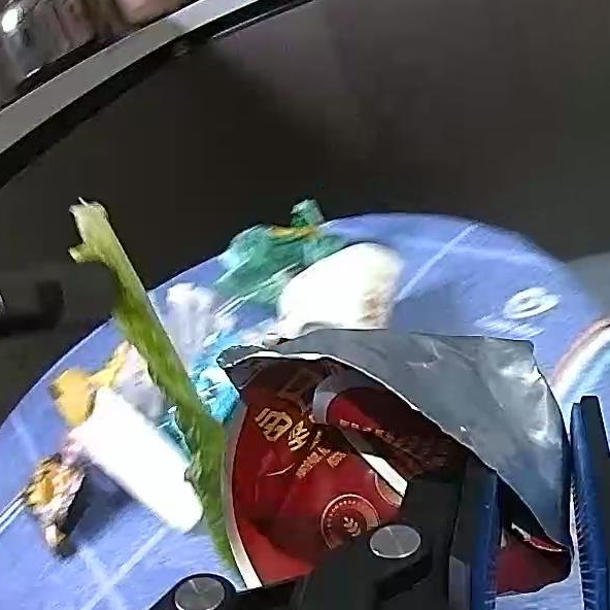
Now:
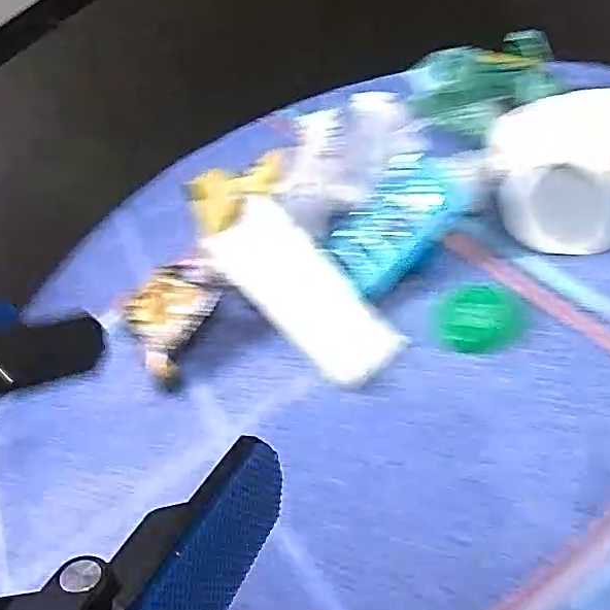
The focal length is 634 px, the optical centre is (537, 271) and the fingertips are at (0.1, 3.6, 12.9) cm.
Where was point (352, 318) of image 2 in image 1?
[184, 478]
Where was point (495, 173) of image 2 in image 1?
[274, 340]
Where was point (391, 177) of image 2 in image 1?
[203, 356]
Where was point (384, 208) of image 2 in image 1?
[201, 383]
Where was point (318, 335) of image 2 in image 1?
[159, 495]
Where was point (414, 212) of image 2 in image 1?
[222, 383]
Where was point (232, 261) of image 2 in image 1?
[91, 445]
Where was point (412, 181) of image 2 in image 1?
[218, 357]
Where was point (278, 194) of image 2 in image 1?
[119, 384]
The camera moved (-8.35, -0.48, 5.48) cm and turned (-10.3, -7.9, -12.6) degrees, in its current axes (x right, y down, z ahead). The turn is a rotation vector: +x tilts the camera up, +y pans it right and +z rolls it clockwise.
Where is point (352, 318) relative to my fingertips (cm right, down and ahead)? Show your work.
In image 1: (184, 478)
Lens distortion: too large to triangulate
Depth: about 28.7 cm
Right of the camera: about -8.6 cm
Down from the camera: about 2.2 cm
From the fingertips = (right, down, depth) - fingertips = (-8.6, 2.2, 28.7) - (0.1, 3.6, 12.9) = (-8.7, -1.4, 15.8) cm
Is that point where the fingertips would close? no
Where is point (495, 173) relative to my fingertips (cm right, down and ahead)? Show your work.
In image 1: (274, 340)
Lens distortion: too large to triangulate
Depth: about 35.2 cm
Right of the camera = (x - centre x) * depth / focal length = (495 - 537) * 35.2 / 634 = -2.3 cm
Down from the camera = (y - centre y) * depth / focal length = (173 - 271) * 35.2 / 634 = -5.4 cm
From the fingertips = (right, down, depth) - fingertips = (-2.3, -5.4, 35.2) - (0.1, 3.6, 12.9) = (-2.4, -9.0, 22.3) cm
Is that point where the fingertips would close? no
